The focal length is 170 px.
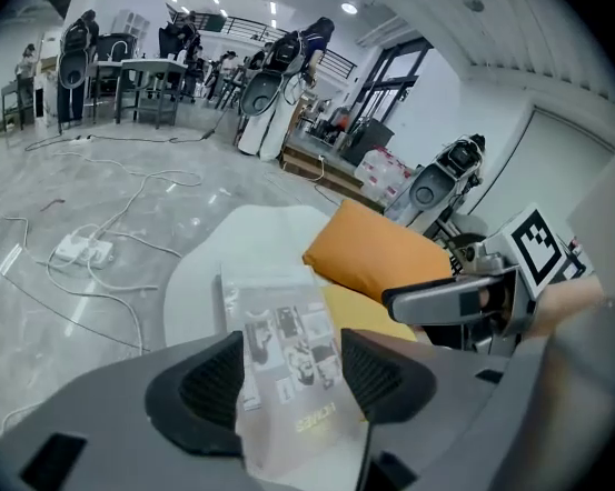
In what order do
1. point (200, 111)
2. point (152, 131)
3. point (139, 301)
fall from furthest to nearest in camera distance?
1. point (200, 111)
2. point (152, 131)
3. point (139, 301)

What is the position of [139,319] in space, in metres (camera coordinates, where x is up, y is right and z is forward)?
(-0.183, -0.407, 0.271)

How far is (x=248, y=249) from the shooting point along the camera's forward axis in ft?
1.110

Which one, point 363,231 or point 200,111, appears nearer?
point 363,231

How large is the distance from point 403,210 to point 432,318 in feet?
5.819

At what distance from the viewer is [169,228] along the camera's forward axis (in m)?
0.505

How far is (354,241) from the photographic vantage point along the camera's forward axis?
467 millimetres

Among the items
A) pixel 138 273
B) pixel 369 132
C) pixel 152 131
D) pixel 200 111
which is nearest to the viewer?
pixel 138 273

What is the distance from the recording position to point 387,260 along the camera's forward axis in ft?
1.466

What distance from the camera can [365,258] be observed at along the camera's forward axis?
17.19 inches

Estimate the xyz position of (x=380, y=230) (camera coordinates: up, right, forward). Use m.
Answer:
(0.048, 0.233, 0.517)

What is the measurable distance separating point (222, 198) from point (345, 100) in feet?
21.594

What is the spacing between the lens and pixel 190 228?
55.7 cm

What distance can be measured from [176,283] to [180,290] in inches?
0.51

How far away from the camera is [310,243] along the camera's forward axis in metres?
0.491

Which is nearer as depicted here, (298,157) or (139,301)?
(139,301)

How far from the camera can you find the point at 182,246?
487 mm

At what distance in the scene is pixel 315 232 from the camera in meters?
0.537

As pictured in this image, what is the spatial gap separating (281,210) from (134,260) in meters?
0.493

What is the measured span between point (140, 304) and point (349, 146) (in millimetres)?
3024

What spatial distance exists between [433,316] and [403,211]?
1.774m

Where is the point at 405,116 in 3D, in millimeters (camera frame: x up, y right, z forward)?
(2463, 1926, 2561)

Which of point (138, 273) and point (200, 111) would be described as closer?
point (138, 273)
